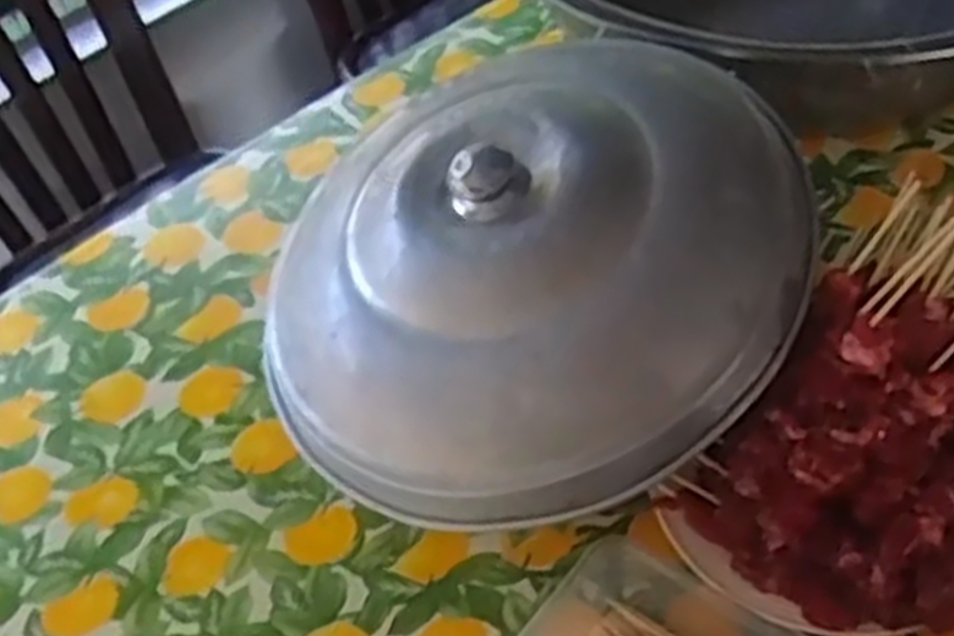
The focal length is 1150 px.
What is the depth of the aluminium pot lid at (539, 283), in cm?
70.5
